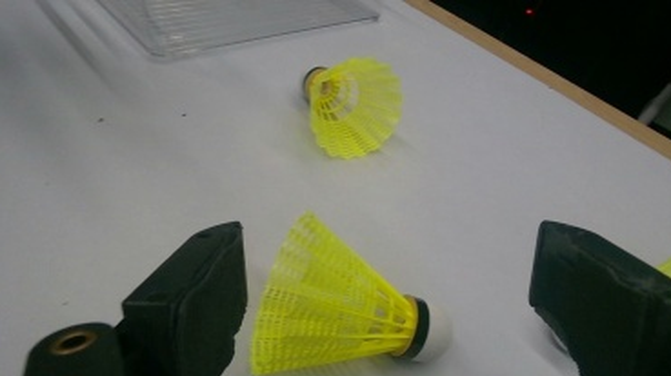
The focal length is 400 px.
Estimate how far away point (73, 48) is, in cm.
28.6
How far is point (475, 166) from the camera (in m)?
0.29
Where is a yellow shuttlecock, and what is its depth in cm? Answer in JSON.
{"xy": [353, 95], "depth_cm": 27.2}
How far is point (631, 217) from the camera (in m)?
0.28
